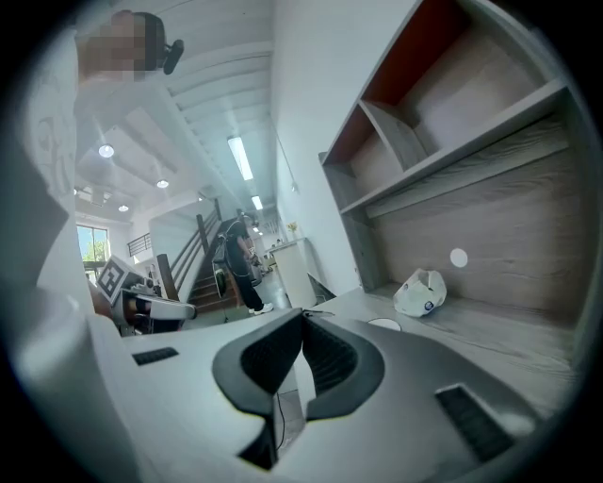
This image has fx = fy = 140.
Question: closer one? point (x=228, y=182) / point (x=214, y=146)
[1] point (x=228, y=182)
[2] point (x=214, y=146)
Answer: 2

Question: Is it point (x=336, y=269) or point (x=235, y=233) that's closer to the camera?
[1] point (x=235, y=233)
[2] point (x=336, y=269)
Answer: 2

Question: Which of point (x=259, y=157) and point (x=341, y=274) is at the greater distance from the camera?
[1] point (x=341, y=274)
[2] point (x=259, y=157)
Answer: 2

